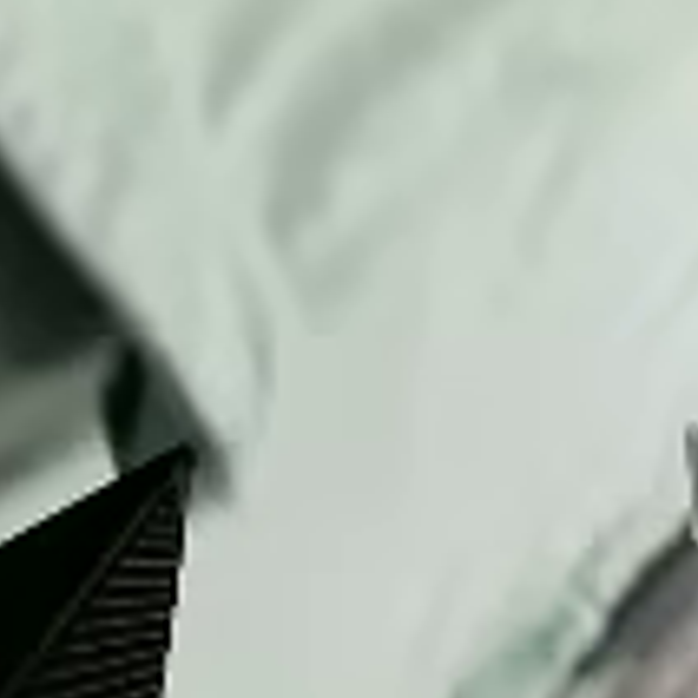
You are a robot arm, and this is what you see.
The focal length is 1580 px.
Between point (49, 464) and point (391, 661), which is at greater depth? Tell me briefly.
Point (391, 661), by depth.
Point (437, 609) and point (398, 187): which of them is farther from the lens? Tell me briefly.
Point (437, 609) is farther.
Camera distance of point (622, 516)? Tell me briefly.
The depth is 52.4 centimetres.
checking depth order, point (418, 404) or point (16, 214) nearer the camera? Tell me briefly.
It looks like point (16, 214) is nearer.
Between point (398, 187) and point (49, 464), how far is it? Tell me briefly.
roughly 8.8 centimetres
